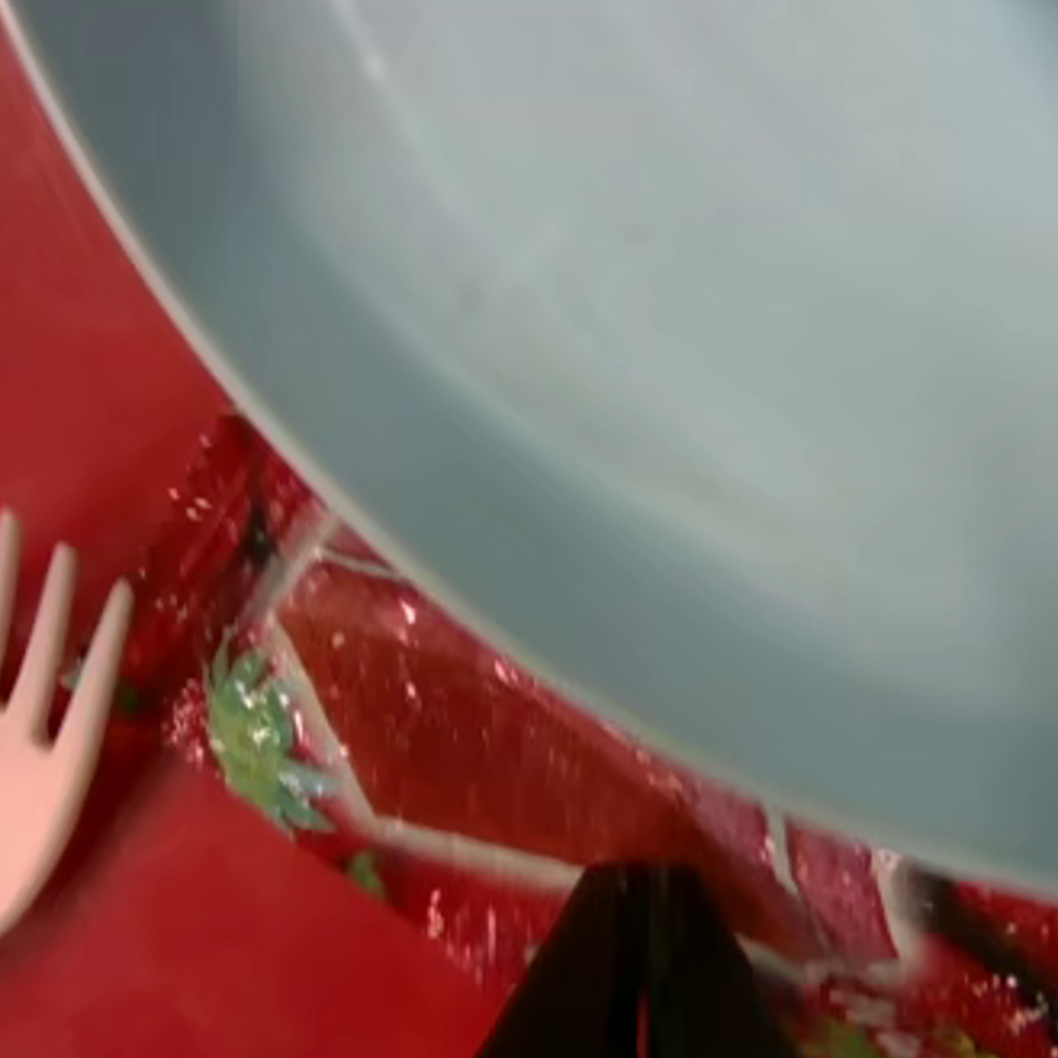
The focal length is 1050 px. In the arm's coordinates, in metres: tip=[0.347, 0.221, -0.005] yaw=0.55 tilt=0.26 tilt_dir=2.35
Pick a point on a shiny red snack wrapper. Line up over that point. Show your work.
Shiny red snack wrapper: at (966, 998)
Going straight down, the gripper lands at: (639, 900)
Error right in the picture ≈ 0.031 m
Error up in the picture ≈ -0.009 m
Picture right, in the arm's axes = (cos(yaw), sin(yaw)) = (cos(0.55), sin(0.55)) = (0.853, 0.523)
Picture up, in the arm's axes = (-sin(yaw), cos(yaw)) = (-0.523, 0.853)
Move = error right × picture right + error up × picture up = 0.031 × (0.853, 0.523) + (-0.009) × (-0.523, 0.853) = (0.031, 0.009) m
Target = tip + move = (0.347, 0.221) + (0.031, 0.009) = (0.378, 0.230) m
Length of the move = √(0.031² + 0.009²) = 0.032 m
Already lined up (within 0.02 m)? 0.032 ≥ 0.02, so no
